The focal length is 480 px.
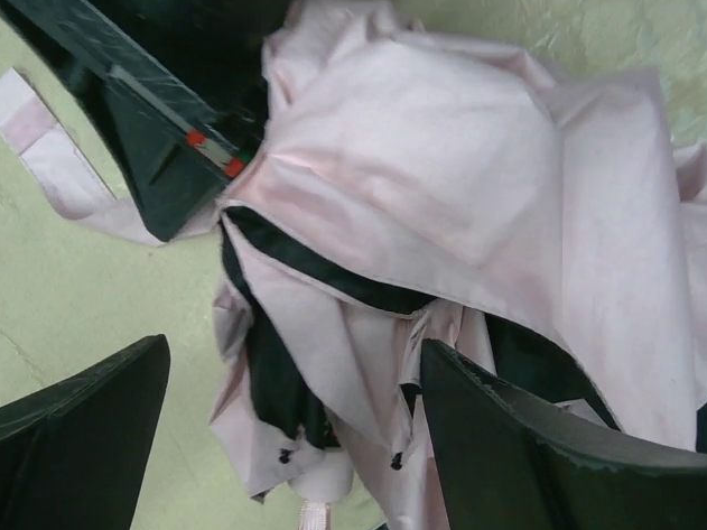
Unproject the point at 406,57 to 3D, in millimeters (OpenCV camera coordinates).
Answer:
(15, -60, 141)

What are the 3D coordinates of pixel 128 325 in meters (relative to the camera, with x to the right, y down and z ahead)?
(-0.119, 0.032, 0.246)

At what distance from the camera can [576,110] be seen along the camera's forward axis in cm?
15.7

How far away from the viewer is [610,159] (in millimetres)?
156

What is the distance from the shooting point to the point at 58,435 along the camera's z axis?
0.261 ft

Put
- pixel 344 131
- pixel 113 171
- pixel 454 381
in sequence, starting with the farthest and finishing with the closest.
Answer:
pixel 113 171
pixel 344 131
pixel 454 381

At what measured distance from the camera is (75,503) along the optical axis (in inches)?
3.38

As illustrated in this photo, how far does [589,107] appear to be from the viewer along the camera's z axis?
15.7 cm

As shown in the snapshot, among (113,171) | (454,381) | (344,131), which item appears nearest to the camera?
(454,381)

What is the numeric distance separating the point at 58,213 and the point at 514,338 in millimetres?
225

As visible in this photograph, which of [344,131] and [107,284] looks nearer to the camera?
[344,131]

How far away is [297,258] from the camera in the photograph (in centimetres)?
14.0

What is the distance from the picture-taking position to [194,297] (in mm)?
240

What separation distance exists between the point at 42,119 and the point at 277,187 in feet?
0.56

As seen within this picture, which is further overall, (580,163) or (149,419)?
(580,163)

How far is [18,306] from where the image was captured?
249 mm

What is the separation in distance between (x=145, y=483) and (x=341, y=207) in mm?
218

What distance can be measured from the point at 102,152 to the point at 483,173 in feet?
0.62

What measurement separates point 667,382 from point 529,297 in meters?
0.06

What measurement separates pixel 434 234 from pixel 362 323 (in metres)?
0.04

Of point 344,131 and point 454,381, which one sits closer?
point 454,381

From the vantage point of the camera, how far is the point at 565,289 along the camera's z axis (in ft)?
0.52

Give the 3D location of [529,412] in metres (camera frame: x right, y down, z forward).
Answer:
(0.032, 0.027, 0.090)
